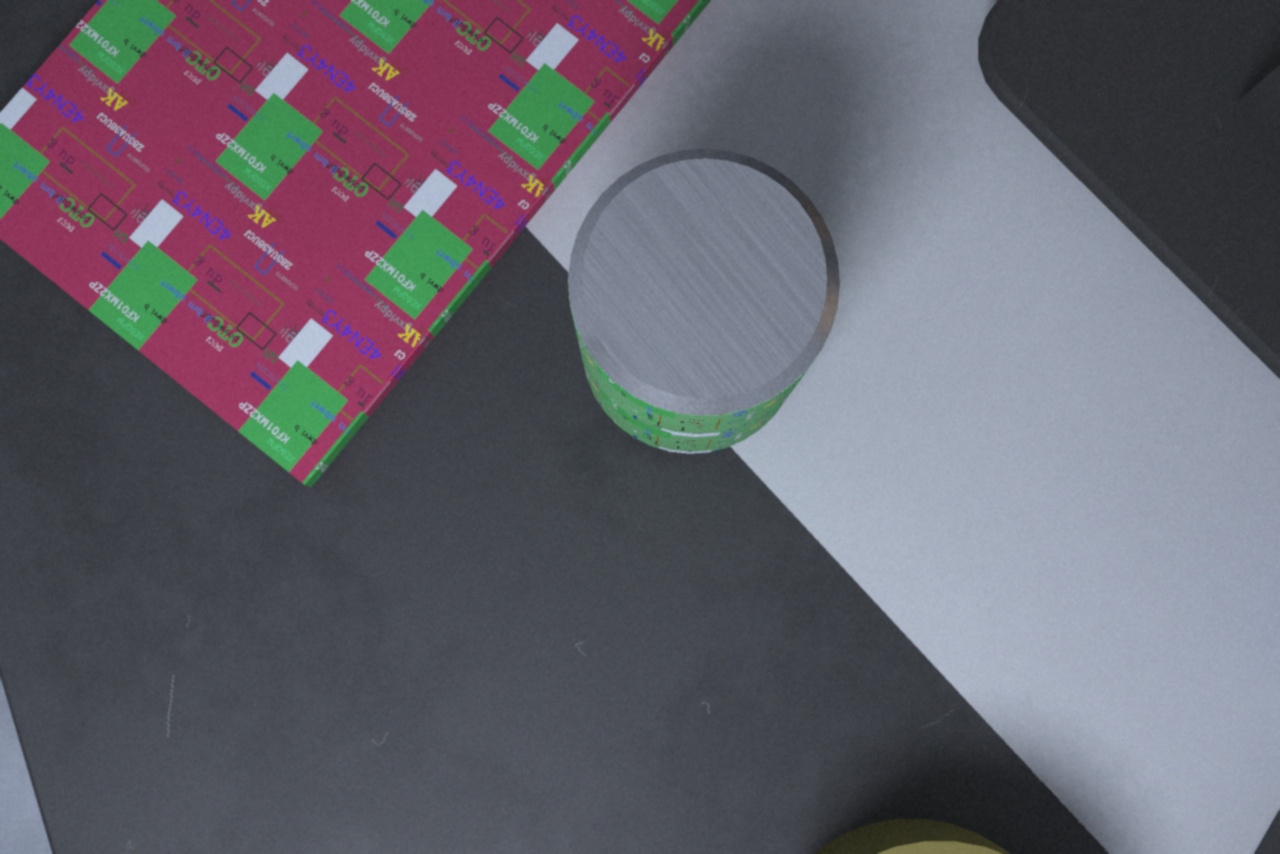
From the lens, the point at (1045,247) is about 51.8 centimeters away.
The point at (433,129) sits 51.2 centimeters from the camera.
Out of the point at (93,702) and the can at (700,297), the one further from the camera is the point at (93,702).
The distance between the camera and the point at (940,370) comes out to 51.3 centimeters.
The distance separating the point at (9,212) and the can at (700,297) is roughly 25.5 centimeters.
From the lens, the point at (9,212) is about 50.8 centimeters away.
